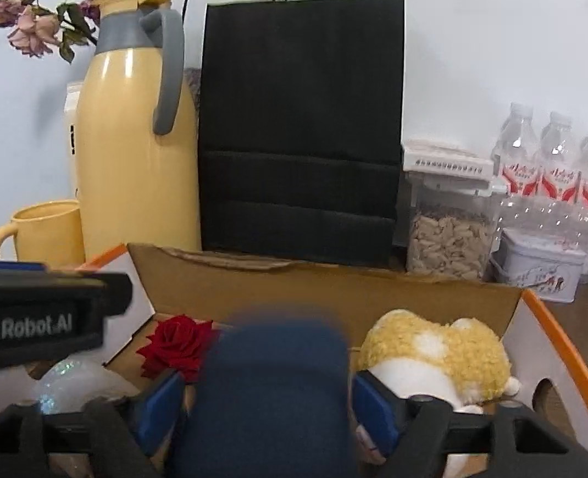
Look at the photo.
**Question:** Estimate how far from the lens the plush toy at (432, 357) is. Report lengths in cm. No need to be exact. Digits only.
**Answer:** 22

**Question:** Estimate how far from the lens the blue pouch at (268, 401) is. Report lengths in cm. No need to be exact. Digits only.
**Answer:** 11

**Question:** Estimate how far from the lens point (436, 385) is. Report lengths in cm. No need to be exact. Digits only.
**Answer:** 20

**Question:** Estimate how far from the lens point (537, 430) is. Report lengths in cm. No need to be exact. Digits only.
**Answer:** 7

